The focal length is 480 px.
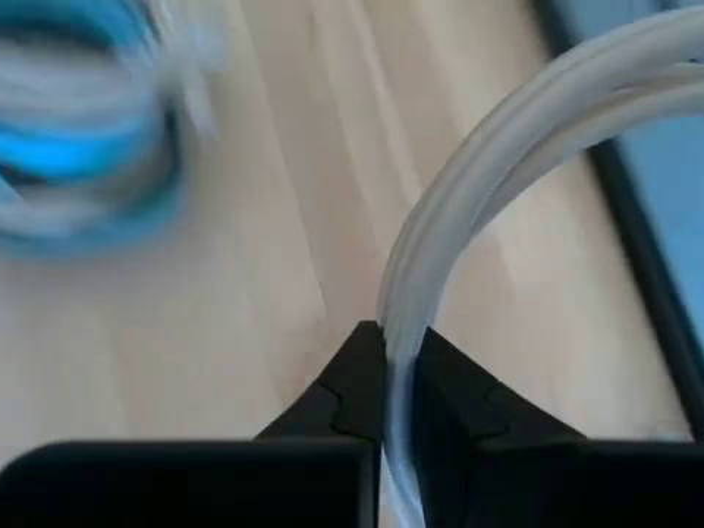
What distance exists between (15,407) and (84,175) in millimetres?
150

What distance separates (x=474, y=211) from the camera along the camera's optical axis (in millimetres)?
92

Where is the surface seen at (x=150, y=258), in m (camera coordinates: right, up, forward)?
(-0.132, 0.003, 0.310)

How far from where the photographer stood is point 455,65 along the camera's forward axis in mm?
378

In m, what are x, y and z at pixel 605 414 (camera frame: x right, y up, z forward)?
(0.184, -0.109, 0.347)

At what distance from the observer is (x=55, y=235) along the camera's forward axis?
0.244 metres

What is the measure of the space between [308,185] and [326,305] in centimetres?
8.6

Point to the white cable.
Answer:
(499, 175)

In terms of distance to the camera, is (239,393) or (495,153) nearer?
(495,153)

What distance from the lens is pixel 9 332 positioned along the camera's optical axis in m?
0.286

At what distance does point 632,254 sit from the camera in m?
0.371

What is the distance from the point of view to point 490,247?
0.355m

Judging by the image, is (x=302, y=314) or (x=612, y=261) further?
(x=612, y=261)

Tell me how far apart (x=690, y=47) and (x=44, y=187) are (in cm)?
25.8

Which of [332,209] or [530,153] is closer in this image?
[530,153]

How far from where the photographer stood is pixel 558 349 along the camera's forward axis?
349mm

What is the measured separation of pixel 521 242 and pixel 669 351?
140mm

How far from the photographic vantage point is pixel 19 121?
0.701 ft
